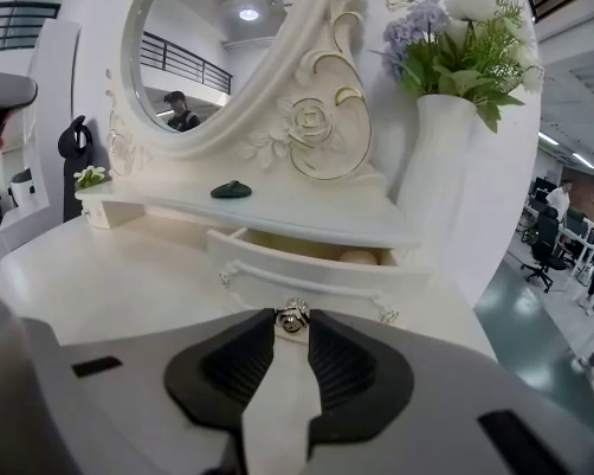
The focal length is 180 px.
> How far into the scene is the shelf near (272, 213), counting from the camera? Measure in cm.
17.7
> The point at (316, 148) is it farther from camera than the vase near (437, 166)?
Yes.
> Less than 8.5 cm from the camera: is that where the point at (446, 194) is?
No.
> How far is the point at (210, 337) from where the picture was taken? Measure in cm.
7.2
